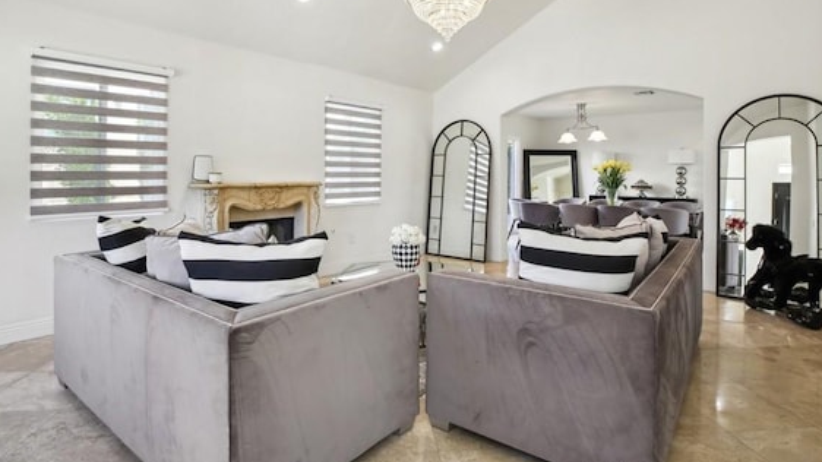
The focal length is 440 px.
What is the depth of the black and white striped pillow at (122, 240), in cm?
219.9
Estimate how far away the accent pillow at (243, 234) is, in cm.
199.5
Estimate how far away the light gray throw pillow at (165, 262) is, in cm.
189.2
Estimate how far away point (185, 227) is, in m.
2.33
